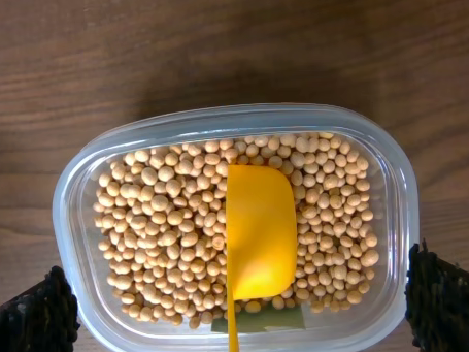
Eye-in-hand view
is the yellow scoop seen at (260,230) left of the jaws
(Y/N)
Answer: N
Tell me how far into the scene the yellow scoop sits, measured from the camera.
Answer: 15 cm
